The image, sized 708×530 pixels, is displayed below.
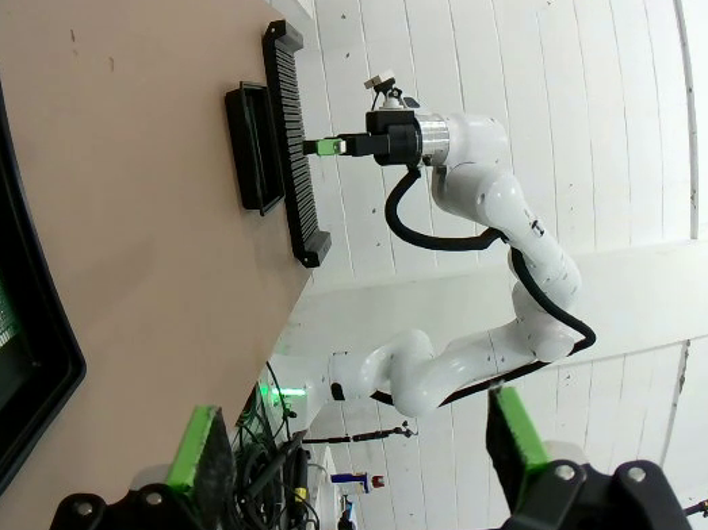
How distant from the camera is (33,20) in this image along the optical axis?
0.808 ft

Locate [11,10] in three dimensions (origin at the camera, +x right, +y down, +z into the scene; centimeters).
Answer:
(-21.8, -15.8, 22.3)

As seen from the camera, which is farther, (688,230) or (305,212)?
(688,230)

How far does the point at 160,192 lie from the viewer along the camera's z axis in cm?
43.6

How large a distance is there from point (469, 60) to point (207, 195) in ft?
5.716

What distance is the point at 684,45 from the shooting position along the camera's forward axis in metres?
1.788

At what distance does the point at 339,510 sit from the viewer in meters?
1.239

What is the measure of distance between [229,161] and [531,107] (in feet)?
5.657

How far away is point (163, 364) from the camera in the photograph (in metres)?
0.407

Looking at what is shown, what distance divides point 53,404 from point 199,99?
0.414m

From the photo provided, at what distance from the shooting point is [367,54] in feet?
6.486

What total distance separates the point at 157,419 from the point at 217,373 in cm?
14.0

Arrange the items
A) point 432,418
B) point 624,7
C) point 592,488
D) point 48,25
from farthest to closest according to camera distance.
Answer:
point 432,418 → point 624,7 → point 48,25 → point 592,488

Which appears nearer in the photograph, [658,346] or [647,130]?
[647,130]

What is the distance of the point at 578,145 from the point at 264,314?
5.893 feet

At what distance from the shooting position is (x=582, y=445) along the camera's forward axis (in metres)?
2.304

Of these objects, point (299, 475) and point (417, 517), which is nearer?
point (299, 475)

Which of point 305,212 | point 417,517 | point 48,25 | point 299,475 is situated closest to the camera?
point 48,25

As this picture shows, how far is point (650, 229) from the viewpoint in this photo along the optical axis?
6.582 feet

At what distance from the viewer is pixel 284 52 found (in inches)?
35.21

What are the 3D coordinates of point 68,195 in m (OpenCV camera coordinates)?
(-0.198, -0.047, 0.296)

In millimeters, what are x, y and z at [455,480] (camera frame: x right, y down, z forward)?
(564, 1224, 2543)

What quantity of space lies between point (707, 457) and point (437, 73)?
2797 mm
